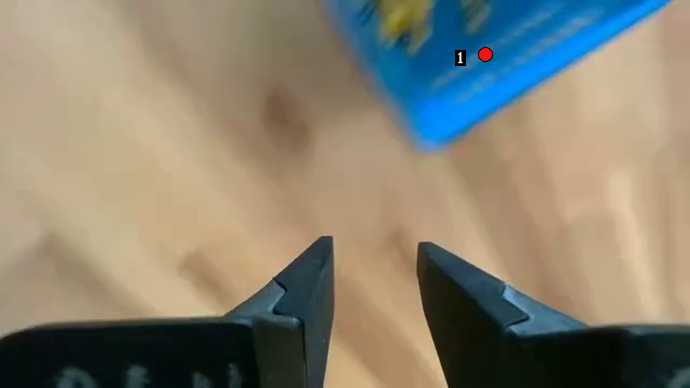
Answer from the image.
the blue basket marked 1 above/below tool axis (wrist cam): up 6.0 cm
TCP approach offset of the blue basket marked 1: 9.0 cm
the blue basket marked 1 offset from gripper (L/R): right 5.6 cm
